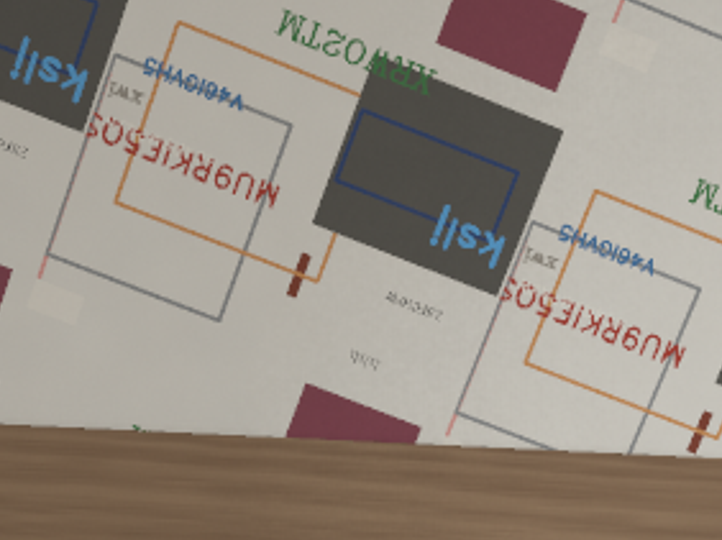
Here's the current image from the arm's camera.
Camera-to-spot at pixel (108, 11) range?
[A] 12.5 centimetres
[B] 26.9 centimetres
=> [B] 26.9 centimetres
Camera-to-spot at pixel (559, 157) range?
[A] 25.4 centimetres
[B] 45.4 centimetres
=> [A] 25.4 centimetres
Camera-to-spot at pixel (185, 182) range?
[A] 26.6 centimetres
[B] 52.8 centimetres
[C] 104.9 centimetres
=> [A] 26.6 centimetres
